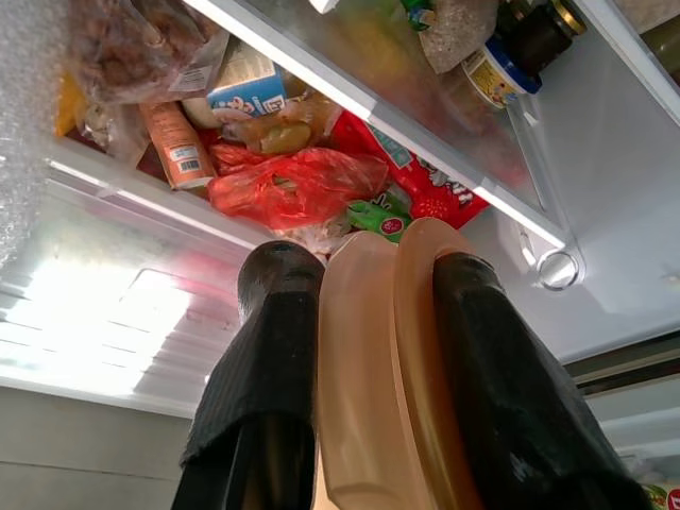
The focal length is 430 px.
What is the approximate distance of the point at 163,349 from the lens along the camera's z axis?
2.004 feet

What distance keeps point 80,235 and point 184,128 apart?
177 mm

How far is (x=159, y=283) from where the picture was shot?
0.54 meters

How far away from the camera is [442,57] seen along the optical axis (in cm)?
49.4

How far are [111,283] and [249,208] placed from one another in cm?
23.3

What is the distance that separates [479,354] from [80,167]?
1.395ft

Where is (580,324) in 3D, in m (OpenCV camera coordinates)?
(0.247, 0.073, 0.446)

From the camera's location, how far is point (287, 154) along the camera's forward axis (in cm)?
45.5

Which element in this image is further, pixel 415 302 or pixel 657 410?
pixel 657 410

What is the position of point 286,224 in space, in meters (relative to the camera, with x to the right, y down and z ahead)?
(-0.062, -0.032, 0.457)

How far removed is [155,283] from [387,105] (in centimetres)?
37.1

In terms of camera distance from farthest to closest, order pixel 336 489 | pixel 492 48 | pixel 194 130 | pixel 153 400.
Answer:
pixel 153 400
pixel 492 48
pixel 194 130
pixel 336 489

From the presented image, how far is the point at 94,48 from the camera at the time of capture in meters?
0.31

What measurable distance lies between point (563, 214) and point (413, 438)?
0.49 m

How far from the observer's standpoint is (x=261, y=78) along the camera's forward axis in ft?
1.39

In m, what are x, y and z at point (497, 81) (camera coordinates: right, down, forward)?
(0.192, -0.218, 0.534)

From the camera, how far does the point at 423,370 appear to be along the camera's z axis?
0.220 feet

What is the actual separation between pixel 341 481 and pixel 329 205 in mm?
402

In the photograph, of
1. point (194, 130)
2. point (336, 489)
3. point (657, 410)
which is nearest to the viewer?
point (336, 489)

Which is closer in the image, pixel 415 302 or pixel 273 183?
pixel 415 302

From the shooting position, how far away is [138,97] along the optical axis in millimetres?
361

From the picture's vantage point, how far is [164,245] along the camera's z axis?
0.48 meters

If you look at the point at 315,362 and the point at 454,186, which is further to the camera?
the point at 454,186
